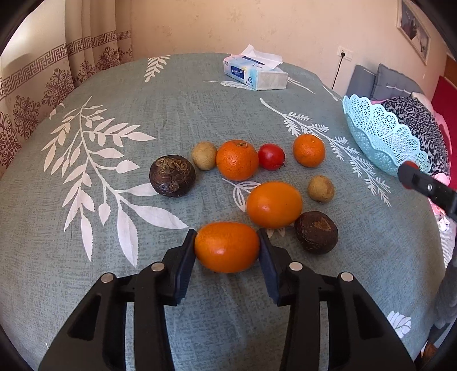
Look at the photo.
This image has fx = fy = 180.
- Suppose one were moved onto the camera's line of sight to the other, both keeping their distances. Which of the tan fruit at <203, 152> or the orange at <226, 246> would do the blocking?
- the orange
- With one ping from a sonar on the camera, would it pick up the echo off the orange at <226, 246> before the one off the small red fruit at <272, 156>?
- yes
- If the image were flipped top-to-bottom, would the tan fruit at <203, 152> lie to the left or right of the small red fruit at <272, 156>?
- left
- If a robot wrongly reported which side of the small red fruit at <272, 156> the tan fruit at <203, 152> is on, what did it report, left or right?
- right
